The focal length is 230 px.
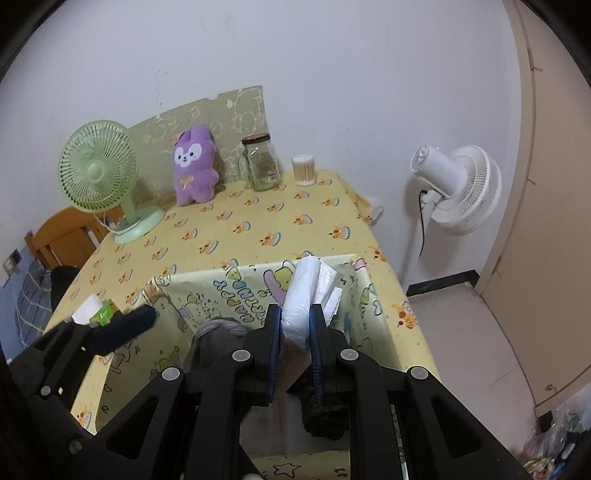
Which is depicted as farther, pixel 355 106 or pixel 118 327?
pixel 355 106

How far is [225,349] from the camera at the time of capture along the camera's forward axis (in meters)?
0.166

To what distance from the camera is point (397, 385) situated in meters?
0.064

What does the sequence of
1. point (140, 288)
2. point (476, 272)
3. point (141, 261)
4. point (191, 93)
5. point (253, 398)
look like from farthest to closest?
1. point (476, 272)
2. point (191, 93)
3. point (141, 261)
4. point (140, 288)
5. point (253, 398)

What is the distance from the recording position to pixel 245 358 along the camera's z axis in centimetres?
7.6

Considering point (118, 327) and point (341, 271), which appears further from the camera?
point (341, 271)

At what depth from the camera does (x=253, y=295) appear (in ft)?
0.634

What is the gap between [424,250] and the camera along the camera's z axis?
893 mm

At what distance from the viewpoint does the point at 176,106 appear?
490 millimetres

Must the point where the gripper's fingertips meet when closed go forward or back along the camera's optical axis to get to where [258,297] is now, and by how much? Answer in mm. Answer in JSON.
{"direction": "forward", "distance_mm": 65}

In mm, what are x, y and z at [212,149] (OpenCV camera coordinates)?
(-216, -278, 533)

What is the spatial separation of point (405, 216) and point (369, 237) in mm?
522

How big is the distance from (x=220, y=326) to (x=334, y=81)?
2.118 feet

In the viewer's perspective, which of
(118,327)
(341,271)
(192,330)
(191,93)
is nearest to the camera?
(118,327)

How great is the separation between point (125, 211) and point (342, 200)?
562 mm

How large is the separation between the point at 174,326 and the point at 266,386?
6.72 inches

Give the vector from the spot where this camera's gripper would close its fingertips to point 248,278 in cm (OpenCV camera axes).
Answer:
(-3.8, -1.7, 5.5)

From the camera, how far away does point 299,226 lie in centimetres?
40.5

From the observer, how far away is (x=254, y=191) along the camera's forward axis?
1.869 ft

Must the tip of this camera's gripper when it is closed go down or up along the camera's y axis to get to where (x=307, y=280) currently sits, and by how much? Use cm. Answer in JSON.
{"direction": "up", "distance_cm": 2.2}

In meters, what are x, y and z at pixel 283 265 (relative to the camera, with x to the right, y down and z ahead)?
(-0.008, 0.009, 0.180)

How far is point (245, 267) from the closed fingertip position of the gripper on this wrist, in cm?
7.1

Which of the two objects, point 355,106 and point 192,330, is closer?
point 192,330

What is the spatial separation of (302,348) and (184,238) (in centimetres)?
40.6

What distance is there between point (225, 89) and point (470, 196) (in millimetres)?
713

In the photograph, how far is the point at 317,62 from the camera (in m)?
0.451

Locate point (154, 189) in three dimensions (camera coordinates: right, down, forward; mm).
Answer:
(-466, -217, 640)
